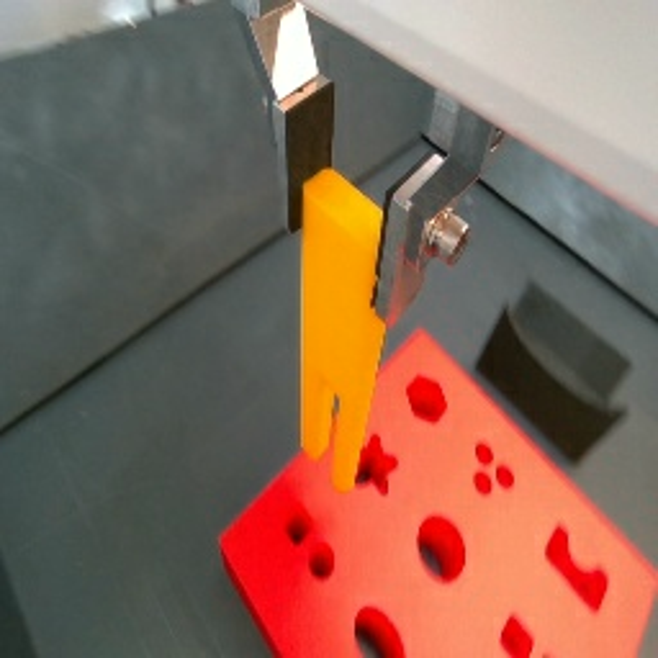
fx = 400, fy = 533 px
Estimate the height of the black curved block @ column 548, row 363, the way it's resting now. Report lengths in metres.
0.062 metres.
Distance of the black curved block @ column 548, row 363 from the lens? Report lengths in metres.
0.446 metres.
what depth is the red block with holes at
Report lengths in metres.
0.301 metres.
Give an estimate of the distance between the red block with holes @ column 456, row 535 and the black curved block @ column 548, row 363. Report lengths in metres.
0.228 metres.
